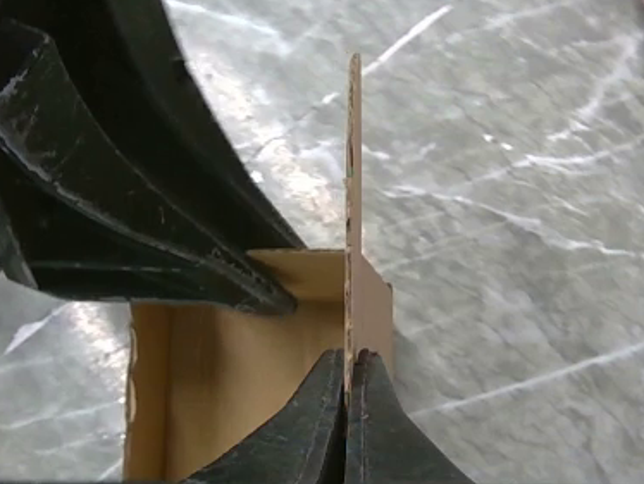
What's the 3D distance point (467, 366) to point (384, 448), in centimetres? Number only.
25.0
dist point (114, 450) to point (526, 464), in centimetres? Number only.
20.1
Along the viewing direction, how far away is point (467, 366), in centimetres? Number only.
32.8
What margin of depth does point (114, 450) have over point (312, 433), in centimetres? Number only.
23.9
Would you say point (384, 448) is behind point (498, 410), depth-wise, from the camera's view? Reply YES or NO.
NO.
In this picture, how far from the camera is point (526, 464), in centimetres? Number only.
31.6
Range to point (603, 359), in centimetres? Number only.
32.3
